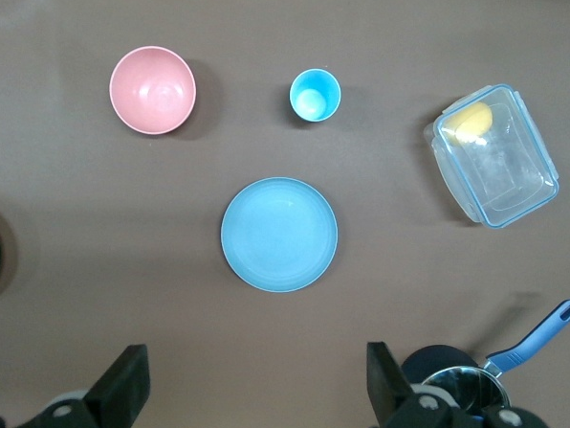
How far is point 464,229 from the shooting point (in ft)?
2.172

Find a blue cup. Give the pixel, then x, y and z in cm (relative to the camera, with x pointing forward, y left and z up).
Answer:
(315, 96), at (62.3, -5.1, 19.9)

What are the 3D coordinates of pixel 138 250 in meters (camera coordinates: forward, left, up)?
(0.659, 0.262, -0.065)

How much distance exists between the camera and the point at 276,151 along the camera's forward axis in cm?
64.3

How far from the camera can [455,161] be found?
573 millimetres

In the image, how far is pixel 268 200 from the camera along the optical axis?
0.645m

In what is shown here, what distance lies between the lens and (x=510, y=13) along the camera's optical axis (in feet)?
2.035

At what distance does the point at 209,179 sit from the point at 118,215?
176mm

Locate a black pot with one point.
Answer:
[458,385]

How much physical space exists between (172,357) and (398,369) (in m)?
0.644

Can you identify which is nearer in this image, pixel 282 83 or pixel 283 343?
pixel 282 83

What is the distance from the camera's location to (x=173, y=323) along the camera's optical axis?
26.54 inches

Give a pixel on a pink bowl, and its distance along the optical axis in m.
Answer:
(152, 89), 0.618 m

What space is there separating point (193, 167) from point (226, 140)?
0.241 feet

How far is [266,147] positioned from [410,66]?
283 millimetres

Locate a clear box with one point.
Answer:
(493, 156)

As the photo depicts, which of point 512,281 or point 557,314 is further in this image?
point 512,281

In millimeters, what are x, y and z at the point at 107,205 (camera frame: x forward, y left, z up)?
(650, 313, 15)

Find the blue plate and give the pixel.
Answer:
[279, 235]

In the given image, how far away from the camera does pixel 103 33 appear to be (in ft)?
2.024

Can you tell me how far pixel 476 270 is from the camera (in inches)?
26.40
